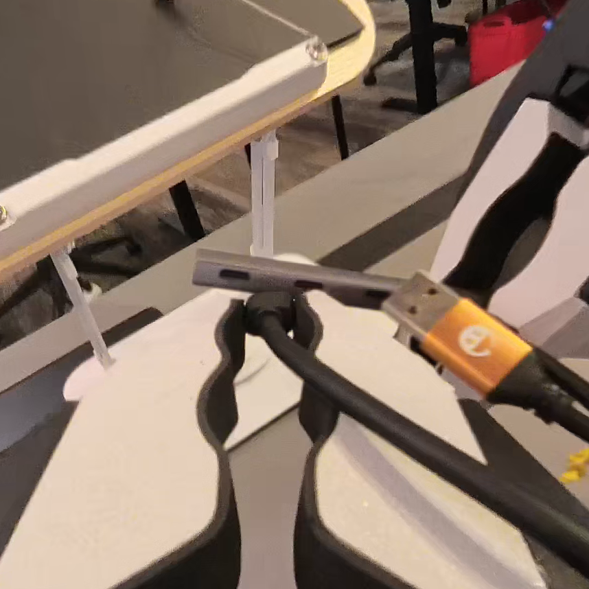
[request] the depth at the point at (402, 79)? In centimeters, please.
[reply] 316.9 cm
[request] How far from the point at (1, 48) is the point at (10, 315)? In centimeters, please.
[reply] 205.3 cm
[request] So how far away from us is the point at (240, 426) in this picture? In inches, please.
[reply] 13.4 in
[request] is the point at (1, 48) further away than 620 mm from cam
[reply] no
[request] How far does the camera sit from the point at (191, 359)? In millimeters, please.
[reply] 101 mm
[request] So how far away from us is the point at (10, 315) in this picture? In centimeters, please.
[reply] 208.4 cm
